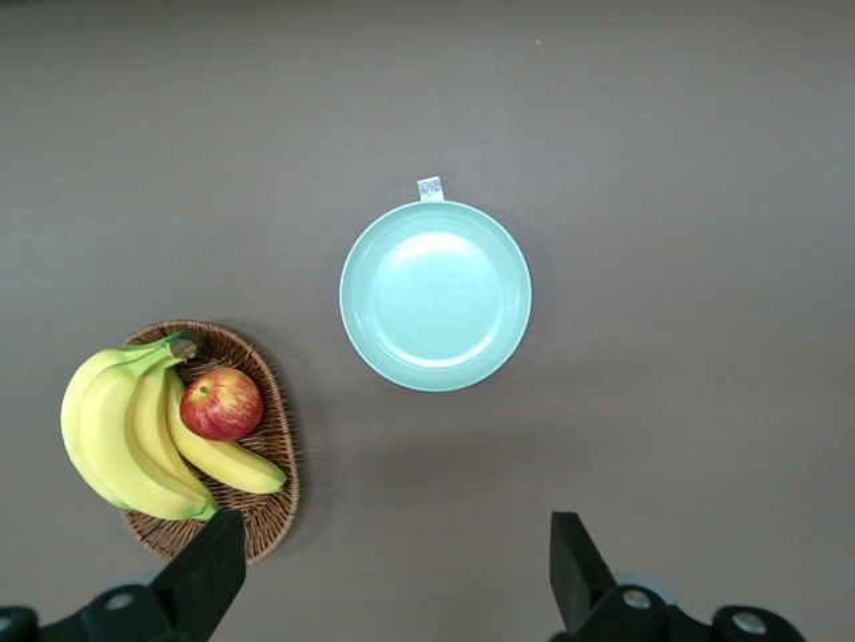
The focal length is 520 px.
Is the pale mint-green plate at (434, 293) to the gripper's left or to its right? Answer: Right
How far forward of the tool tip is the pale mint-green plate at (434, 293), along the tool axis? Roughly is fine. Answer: 39 cm
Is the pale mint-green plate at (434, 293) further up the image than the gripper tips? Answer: Yes
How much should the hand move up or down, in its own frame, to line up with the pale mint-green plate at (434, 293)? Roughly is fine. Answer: 6 cm up
